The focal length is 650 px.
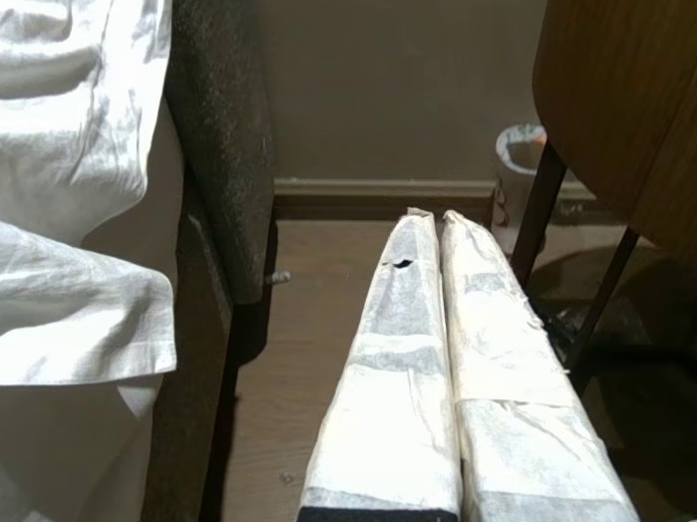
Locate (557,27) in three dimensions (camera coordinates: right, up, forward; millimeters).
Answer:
(146, 163, 443)

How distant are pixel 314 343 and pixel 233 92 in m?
0.40

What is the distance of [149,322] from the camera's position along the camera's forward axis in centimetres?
31.3

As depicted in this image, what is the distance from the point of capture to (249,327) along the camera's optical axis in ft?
3.04

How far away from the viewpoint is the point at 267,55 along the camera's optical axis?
82.1 centimetres

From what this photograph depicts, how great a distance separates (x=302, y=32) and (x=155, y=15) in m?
0.43

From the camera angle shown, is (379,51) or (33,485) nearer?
(33,485)

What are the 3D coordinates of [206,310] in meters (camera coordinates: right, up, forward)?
(-0.144, -0.050, 0.666)

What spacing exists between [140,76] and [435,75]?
0.53 m

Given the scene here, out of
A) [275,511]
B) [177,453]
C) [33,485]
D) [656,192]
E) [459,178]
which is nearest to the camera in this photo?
[33,485]

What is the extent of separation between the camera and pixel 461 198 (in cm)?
101.6

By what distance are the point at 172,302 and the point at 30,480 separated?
10.8 centimetres

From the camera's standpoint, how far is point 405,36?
79.8 cm

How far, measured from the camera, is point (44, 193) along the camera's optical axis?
30.0cm

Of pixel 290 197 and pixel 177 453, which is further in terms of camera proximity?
pixel 290 197

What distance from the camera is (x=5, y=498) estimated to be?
297 millimetres

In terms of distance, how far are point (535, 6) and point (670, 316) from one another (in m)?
0.46

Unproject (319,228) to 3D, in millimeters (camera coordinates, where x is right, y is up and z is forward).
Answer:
(-45, 52, 1037)

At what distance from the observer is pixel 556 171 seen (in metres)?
0.71

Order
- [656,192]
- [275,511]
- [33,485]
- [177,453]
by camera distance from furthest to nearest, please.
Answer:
[275,511]
[177,453]
[656,192]
[33,485]

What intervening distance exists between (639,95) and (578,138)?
2.83 inches

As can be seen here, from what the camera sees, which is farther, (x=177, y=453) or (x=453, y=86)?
(x=453, y=86)

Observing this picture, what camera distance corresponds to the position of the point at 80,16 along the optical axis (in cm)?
37.5
